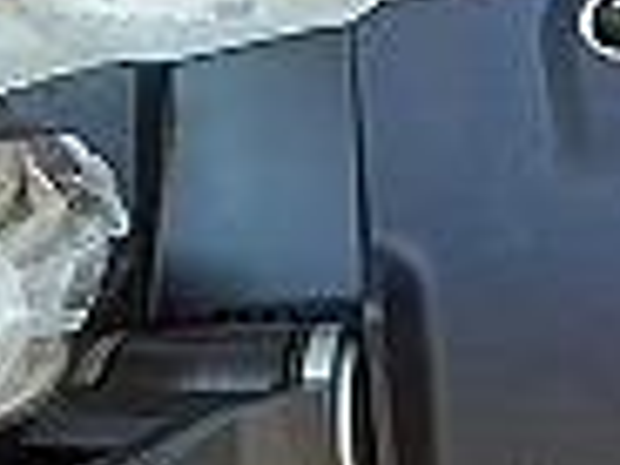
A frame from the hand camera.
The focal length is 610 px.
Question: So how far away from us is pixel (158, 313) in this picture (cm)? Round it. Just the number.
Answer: 50

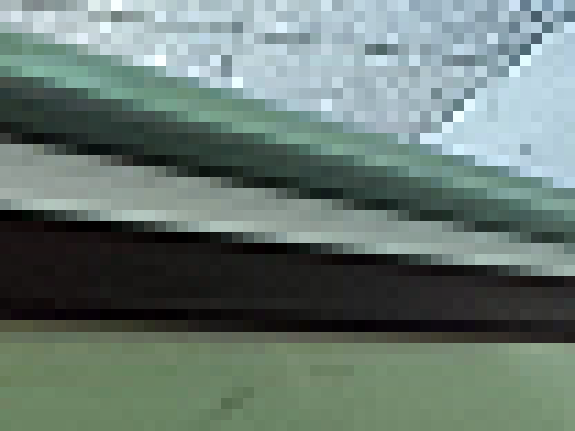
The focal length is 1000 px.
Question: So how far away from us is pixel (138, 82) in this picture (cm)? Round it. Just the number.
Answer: 17

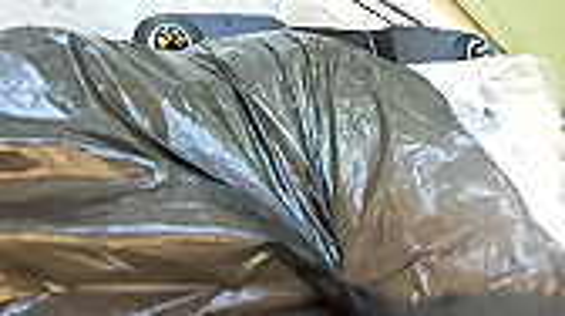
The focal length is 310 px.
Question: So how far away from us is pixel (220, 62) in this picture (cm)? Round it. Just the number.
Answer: 15

